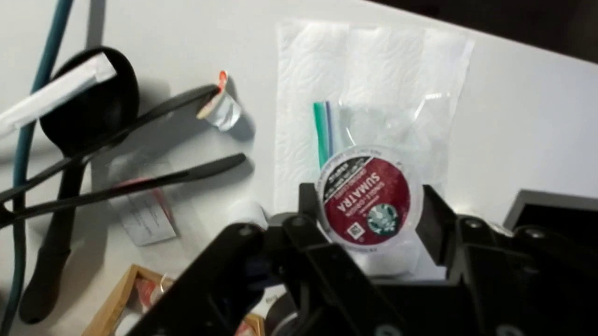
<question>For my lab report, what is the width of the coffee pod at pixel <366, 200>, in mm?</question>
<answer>47 mm.</answer>
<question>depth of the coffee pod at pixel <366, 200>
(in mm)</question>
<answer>151 mm.</answer>
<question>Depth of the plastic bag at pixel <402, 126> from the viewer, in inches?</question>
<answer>14 in.</answer>
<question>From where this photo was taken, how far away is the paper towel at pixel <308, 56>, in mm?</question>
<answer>306 mm.</answer>
